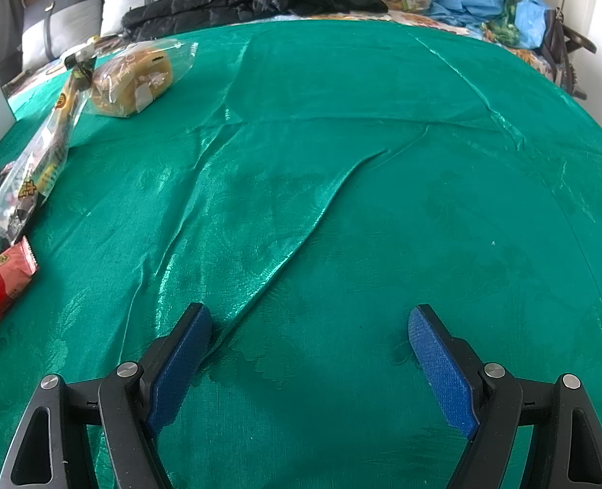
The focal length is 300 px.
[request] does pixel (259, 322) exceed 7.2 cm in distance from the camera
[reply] yes
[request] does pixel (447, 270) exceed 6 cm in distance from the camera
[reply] yes
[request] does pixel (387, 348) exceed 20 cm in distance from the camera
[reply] no
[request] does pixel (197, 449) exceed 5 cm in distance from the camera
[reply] yes
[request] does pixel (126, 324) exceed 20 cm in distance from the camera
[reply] no
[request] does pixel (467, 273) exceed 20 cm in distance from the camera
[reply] no
